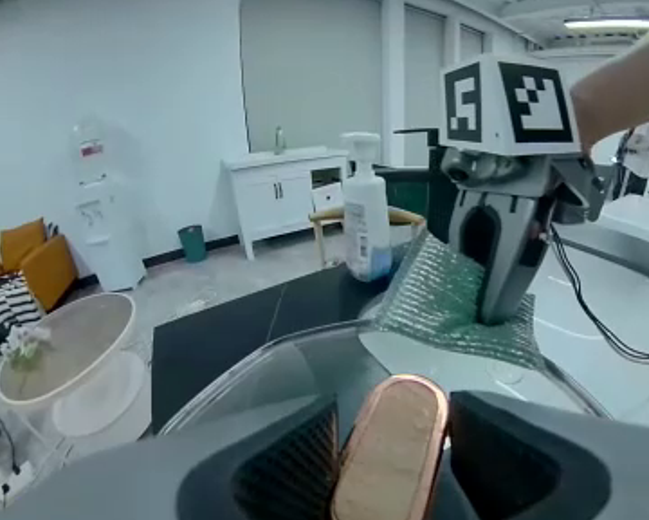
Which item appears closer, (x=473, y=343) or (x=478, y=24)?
(x=473, y=343)

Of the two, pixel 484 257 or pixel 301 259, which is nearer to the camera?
pixel 484 257

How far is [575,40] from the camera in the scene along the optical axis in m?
2.538

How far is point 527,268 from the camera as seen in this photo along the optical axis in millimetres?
153

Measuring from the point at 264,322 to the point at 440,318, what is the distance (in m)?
0.184

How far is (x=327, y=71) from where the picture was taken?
255.9 centimetres

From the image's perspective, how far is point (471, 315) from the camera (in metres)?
0.173

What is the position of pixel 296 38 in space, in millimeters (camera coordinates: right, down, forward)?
(-381, -2160, 2315)

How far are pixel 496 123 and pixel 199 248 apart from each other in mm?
2578

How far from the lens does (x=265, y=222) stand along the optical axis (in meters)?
2.287

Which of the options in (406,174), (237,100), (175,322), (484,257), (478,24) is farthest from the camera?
(478,24)

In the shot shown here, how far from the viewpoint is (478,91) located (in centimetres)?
13.2

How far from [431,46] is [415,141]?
4.382ft

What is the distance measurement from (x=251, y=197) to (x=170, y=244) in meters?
0.961

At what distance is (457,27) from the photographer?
8.796ft

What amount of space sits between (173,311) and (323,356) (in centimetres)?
185.2

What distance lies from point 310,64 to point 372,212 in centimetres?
291.6

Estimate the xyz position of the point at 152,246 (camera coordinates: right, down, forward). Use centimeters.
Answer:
(-157.9, -12.4, 240.7)

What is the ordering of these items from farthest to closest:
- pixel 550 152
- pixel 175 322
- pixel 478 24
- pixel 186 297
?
pixel 478 24
pixel 186 297
pixel 175 322
pixel 550 152

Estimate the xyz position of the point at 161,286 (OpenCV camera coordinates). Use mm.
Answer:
(-1303, 199, 2106)

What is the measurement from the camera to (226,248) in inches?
103.90

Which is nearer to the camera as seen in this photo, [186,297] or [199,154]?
[186,297]

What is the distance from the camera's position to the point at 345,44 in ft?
8.203
